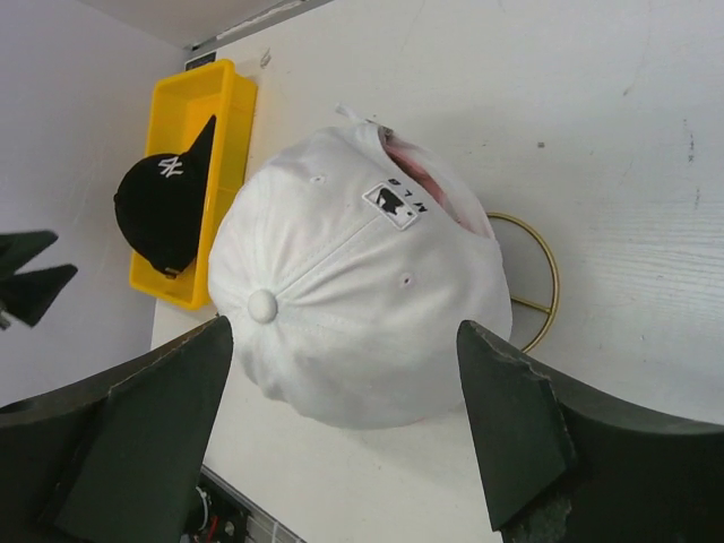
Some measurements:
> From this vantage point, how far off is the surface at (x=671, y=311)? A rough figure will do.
32 cm
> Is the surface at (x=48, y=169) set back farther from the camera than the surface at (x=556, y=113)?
yes
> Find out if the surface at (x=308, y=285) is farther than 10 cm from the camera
yes
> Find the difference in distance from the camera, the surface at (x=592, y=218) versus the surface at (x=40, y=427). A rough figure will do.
30 cm
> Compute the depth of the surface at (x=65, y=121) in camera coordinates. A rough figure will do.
75 cm
